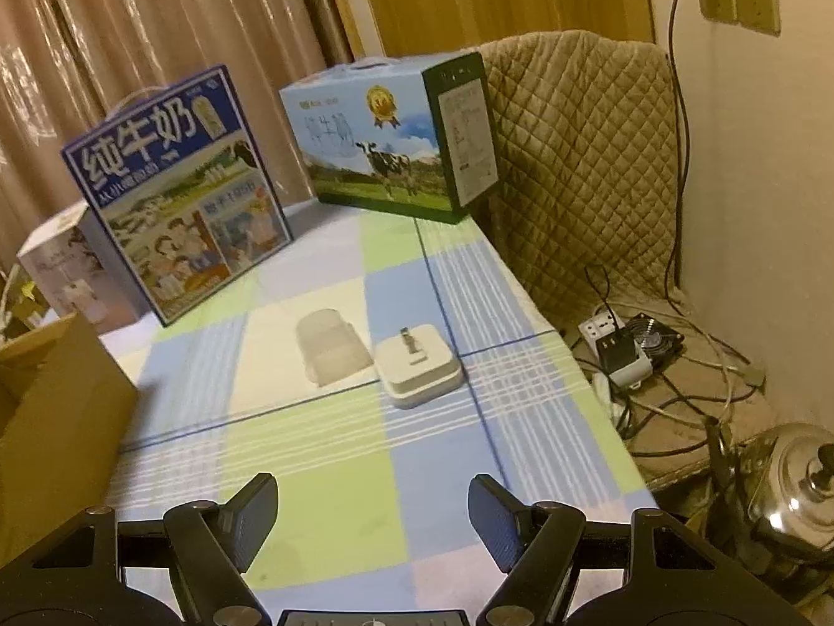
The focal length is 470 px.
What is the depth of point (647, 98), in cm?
59.7
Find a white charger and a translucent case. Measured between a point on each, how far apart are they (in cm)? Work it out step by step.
White charger: pixel (419, 371), depth ≈ 36.7 cm
Translucent case: pixel (331, 346), depth ≈ 45.1 cm
Gap across the image ≈ 8.1 cm
Depth gap = 45.1 − 36.7 = 8.4 cm
Total distance = √(gap across the image² + depth gap²) = √(8.1² + 8.4²) = 11.7 cm
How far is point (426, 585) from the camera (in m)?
0.271
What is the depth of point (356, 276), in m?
0.542
